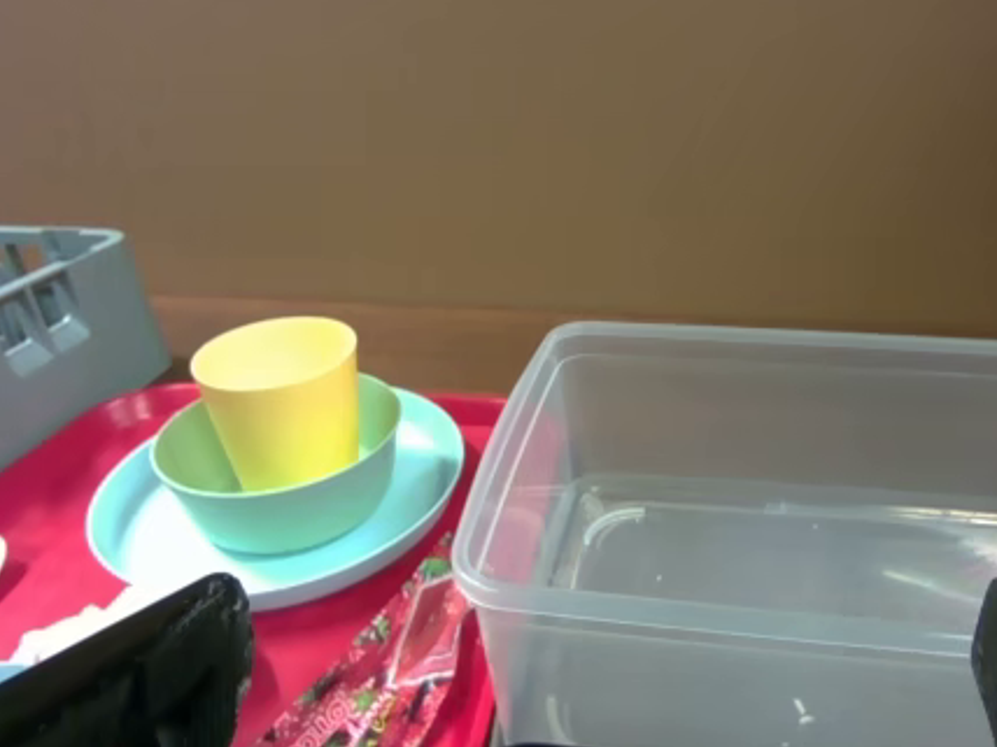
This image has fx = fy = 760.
Would the gripper still be short of the yellow cup at 271,394 after advancing 120mm in the direction it points? Yes or no?

Yes.

How far is the blue plate at 145,538 from my fingertips (millimeters)?

360mm.

Is the yellow cup at 271,394 on the gripper's right or left side?

Left.

